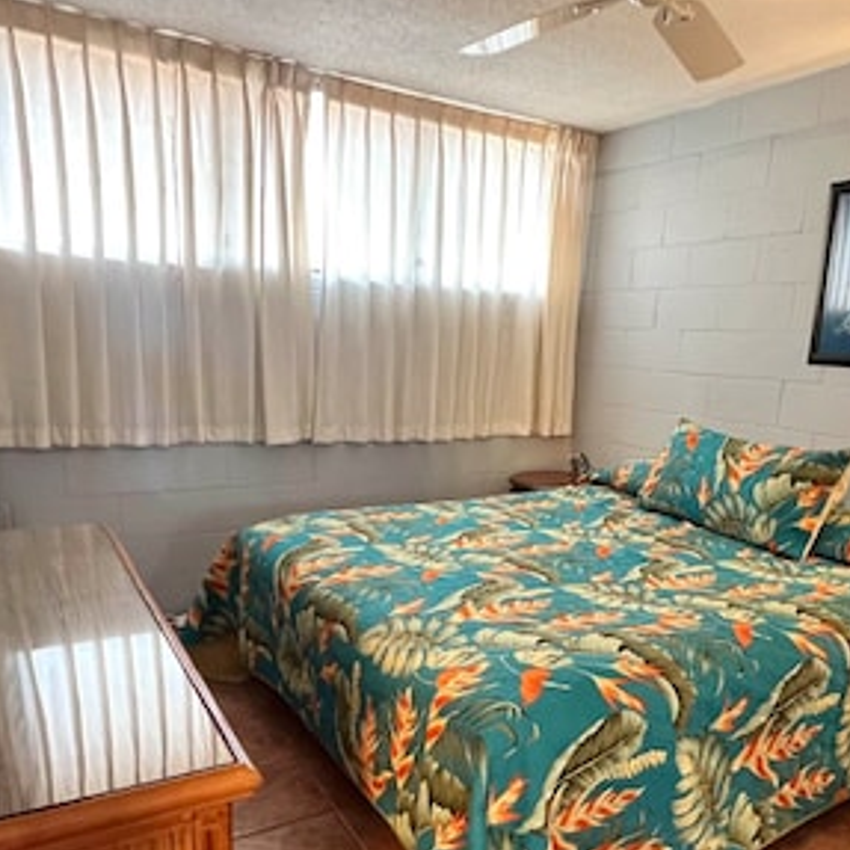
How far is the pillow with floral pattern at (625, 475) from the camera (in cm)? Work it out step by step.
Opposite edges: (586, 477), (652, 474)
Real span: about 29.3 cm
Span in the image = sqrt((652 - 586)^2 + (477 - 474)^2) = 66 px
Focal length: about 780 px
Depth = focal length * real span / span in the image = 780 * 29.3 / 66 = 346.3 cm
